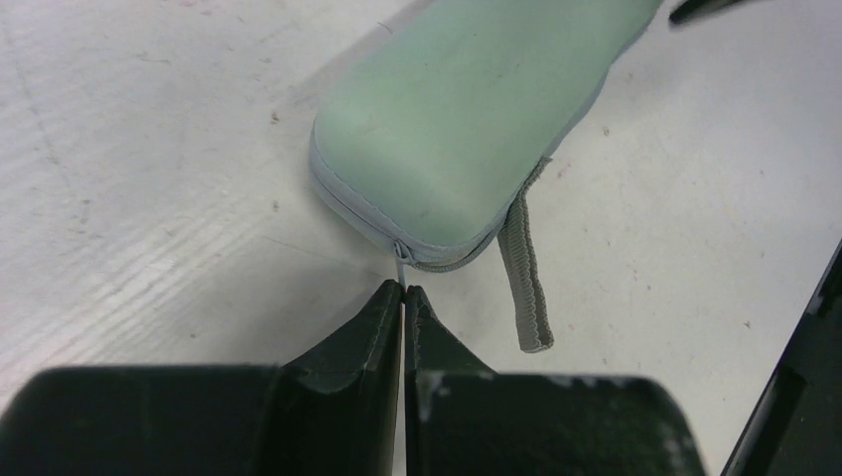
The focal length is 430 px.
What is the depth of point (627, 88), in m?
0.247
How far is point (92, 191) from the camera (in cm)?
13.6
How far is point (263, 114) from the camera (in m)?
0.161
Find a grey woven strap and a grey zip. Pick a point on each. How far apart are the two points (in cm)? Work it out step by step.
Grey woven strap: at (524, 278), depth ≈ 16.4 cm
Grey zip: at (348, 203), depth ≈ 15.0 cm
Difference in the image plane ≈ 7.1 cm
Depth difference = 16.4 - 15.0 = 1.4 cm
Straight-line distance = √(difference in the image plane² + depth difference²) = √(7.1² + 1.4²) = 7.2 cm
